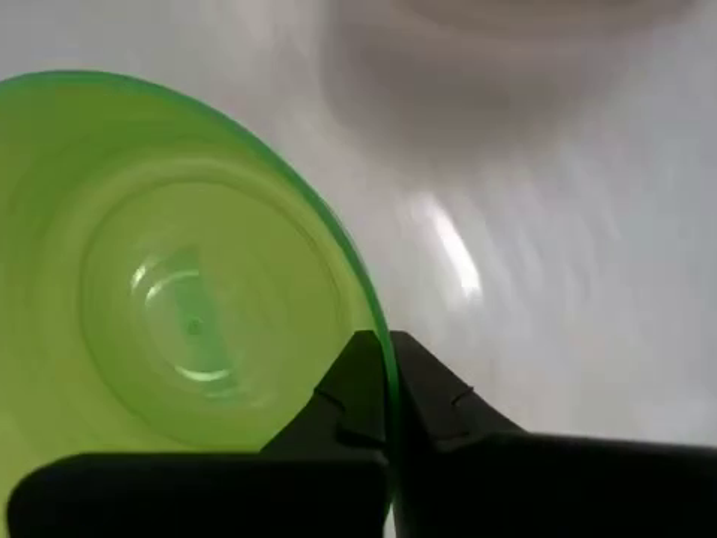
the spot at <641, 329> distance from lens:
0.248 m
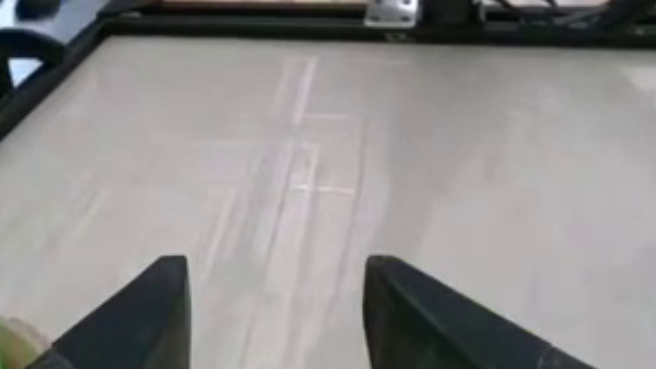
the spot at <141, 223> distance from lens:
0.472 m
